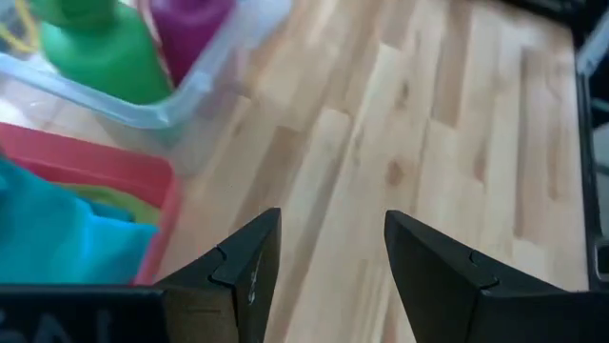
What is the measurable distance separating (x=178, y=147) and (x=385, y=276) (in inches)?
10.35

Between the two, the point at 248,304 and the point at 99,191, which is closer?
the point at 248,304

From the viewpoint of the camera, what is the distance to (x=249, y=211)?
326 millimetres

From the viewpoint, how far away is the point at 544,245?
0.365 m

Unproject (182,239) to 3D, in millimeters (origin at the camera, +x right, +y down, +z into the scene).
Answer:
(-123, 65, 305)

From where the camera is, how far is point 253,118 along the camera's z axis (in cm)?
37.0

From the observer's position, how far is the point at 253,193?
0.334 meters

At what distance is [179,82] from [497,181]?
1.280 feet

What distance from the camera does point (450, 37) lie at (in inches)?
18.95

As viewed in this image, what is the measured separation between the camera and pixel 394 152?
0.382m

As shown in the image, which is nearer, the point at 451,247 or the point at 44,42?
the point at 451,247

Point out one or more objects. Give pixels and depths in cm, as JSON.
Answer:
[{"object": "pink bin", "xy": [96, 166], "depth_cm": 29.0}]

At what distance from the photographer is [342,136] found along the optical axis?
0.379 metres

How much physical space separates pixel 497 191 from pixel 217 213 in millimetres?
338

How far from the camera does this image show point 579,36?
1.734 feet

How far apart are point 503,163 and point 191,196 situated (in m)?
0.390

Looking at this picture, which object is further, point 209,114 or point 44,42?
point 209,114

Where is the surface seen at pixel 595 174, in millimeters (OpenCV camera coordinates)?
(396, 1, 418)
